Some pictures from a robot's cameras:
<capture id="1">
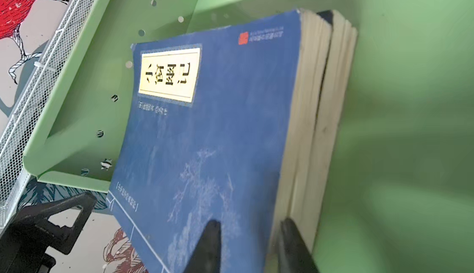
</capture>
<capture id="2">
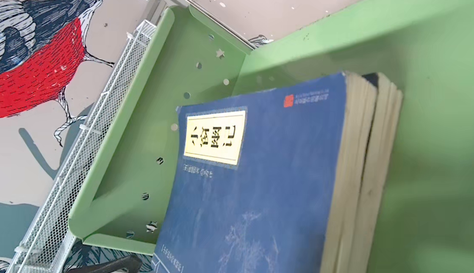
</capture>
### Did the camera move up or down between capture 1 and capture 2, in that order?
up

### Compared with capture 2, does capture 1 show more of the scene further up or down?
down

